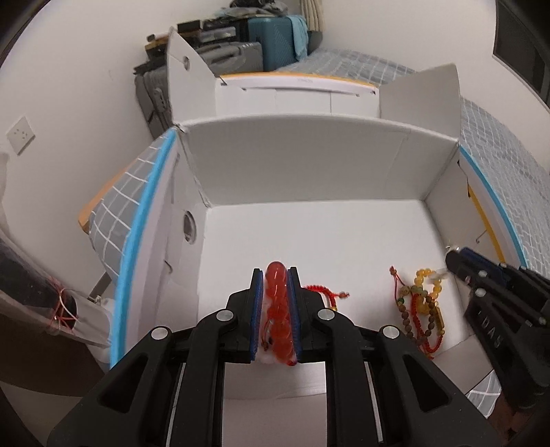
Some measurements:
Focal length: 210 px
Query: Which one's nearer, point (315, 258) or point (398, 199)?
Result: Looks like point (315, 258).
Query: From the camera's point of view, which is nearer: point (209, 299) or point (386, 215)?
Result: Point (209, 299) is closest.
Query: What's the range from the camera to point (176, 74) in mm? Roughly is fine.
Result: 157mm.
Query: the depth at point (404, 161) in mm? Roughly is fine.
Result: That's 211mm.
Query: Depth of point (112, 273) from the viewer in mm? Roughly is fine.
Result: Somewhere near 238mm.
